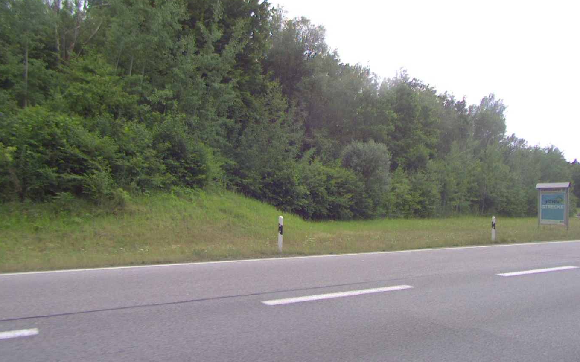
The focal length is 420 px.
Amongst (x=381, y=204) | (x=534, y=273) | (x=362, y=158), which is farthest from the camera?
(x=381, y=204)

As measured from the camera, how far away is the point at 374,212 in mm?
35258

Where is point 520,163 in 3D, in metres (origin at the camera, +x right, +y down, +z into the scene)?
(32.78, -2.32, 61.61)

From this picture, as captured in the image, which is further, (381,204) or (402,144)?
(402,144)

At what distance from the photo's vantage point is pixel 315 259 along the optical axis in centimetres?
1007

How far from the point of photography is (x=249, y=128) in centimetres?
2941

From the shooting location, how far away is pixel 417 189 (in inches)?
1605

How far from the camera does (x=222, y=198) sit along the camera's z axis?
718 inches

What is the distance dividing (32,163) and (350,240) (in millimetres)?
11074

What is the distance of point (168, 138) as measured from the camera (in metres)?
18.5

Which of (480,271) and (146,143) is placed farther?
(146,143)

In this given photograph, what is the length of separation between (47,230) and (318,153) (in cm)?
2459

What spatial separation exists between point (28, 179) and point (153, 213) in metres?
4.05

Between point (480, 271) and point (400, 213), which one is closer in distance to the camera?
point (480, 271)

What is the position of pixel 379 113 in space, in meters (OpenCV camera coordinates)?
(8.74, -6.39, 42.11)

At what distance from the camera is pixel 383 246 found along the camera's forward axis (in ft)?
43.4

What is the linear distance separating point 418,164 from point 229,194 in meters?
30.4

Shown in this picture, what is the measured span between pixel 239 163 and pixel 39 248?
1578 cm

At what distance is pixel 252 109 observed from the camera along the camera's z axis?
29.0 meters

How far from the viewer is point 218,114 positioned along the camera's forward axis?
76.4ft

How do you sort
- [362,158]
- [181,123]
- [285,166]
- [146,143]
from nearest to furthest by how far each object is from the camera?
[146,143]
[181,123]
[285,166]
[362,158]

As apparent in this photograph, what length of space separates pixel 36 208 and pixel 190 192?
234 inches

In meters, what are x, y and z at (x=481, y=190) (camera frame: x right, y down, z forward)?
(22.70, 1.15, 50.97)
